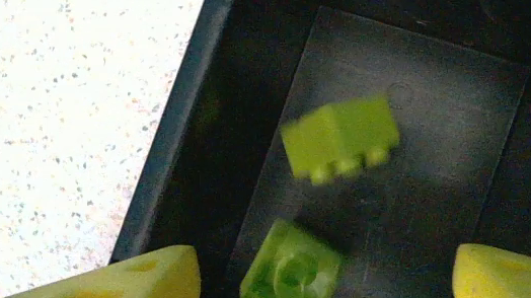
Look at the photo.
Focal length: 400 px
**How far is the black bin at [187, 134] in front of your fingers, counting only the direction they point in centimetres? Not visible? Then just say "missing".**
About 3.3 centimeters, forward only.

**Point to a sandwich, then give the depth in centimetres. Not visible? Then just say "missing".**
missing

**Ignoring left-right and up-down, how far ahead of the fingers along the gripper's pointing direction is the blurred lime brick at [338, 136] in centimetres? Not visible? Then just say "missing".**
About 6.2 centimeters, forward only.

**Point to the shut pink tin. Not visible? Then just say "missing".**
missing

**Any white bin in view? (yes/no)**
no

